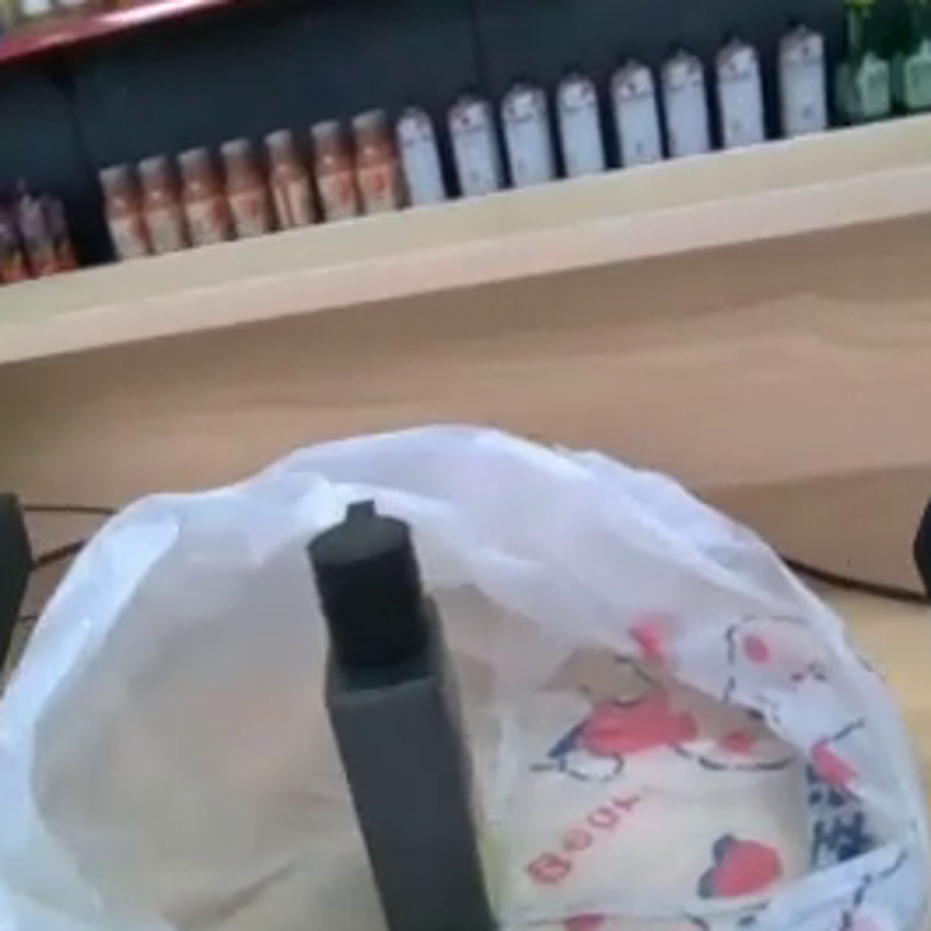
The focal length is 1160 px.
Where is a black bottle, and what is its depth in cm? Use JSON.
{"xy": [390, 694], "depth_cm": 33.8}
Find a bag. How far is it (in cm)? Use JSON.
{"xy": [701, 796], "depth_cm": 41.5}
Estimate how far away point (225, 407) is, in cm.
66.7
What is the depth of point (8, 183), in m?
2.125
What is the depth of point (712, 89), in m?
1.841
